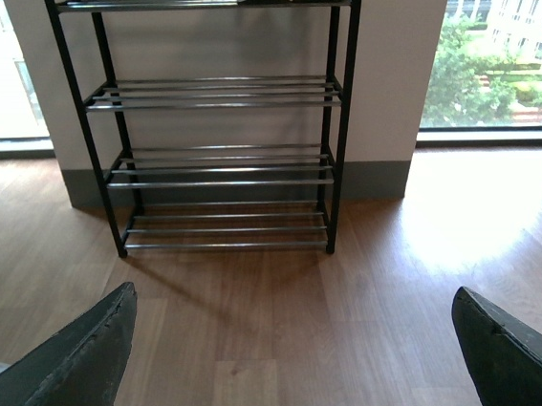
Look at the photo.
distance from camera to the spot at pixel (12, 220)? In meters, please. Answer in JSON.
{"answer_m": 1.011}
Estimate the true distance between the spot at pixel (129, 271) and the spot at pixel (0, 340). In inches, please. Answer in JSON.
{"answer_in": 10.3}
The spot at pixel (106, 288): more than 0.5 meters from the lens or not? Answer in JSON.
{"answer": true}
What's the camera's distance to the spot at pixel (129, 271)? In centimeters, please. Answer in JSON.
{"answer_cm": 83.9}
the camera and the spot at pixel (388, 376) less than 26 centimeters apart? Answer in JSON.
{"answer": false}
